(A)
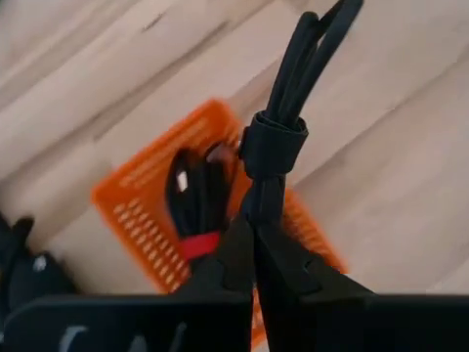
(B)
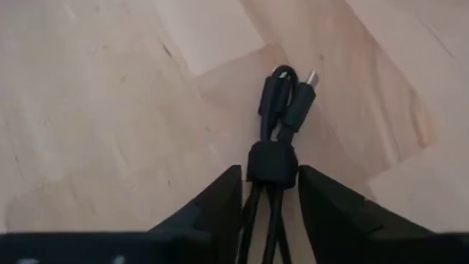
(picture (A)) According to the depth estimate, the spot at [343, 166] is 278 mm from the camera.
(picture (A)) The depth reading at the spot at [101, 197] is 216 mm.
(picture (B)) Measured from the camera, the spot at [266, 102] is 115 mm away.
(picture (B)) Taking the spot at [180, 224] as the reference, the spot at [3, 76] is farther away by 71 mm.
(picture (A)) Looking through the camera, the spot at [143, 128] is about 272 mm away.
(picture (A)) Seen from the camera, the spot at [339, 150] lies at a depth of 278 mm.
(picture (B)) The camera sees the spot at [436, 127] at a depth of 122 mm.
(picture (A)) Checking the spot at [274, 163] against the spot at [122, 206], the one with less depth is the spot at [274, 163].
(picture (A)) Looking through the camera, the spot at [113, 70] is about 271 mm away.
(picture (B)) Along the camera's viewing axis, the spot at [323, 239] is 79 mm out.
